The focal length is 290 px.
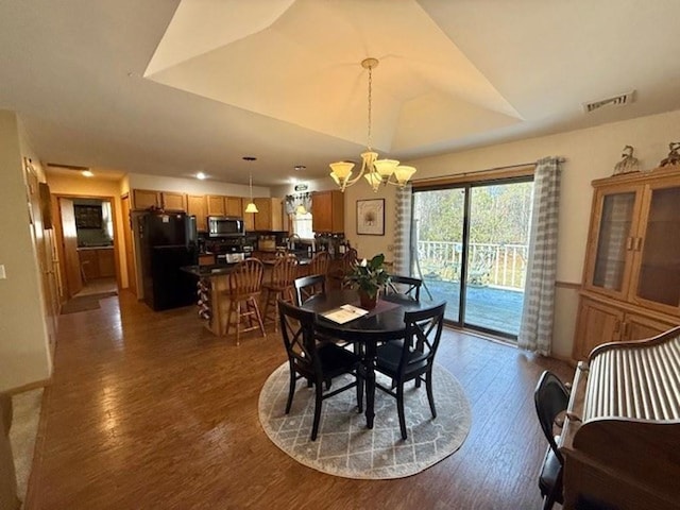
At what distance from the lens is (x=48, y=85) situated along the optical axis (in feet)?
6.43

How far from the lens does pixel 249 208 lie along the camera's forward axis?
504cm

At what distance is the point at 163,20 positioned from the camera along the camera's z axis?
1404mm

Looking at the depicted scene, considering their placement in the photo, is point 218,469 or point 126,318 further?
point 126,318

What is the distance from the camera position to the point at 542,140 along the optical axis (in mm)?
3139

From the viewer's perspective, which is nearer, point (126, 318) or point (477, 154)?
point (477, 154)

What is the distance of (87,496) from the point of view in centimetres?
159

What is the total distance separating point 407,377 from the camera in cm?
202

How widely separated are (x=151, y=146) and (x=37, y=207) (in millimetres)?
1396

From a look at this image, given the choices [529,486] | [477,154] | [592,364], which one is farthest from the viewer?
[477,154]

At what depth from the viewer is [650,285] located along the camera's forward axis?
2324 mm

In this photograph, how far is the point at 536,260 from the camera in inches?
124

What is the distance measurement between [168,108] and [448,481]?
3348 mm

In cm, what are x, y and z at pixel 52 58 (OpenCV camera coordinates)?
(-166, -113, 165)

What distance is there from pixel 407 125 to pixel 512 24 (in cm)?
191

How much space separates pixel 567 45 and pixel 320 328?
2.39 metres

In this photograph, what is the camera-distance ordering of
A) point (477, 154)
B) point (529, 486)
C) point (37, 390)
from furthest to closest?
1. point (477, 154)
2. point (37, 390)
3. point (529, 486)

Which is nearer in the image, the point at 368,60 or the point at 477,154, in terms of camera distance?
the point at 368,60

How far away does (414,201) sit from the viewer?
4461 mm

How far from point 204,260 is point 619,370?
19.6 ft

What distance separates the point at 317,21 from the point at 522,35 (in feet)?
4.49

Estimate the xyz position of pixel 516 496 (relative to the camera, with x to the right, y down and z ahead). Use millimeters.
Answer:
(981, 1340, 1587)

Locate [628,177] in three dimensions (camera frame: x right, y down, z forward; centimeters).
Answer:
(243, -65, 241)
